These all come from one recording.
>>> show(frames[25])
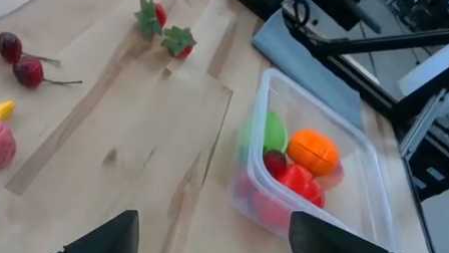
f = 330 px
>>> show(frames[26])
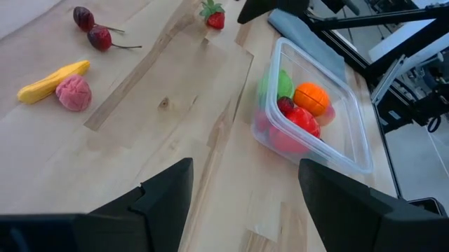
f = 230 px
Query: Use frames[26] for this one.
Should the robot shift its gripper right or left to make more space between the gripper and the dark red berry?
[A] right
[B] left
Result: A
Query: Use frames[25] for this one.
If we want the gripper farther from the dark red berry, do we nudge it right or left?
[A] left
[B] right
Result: B
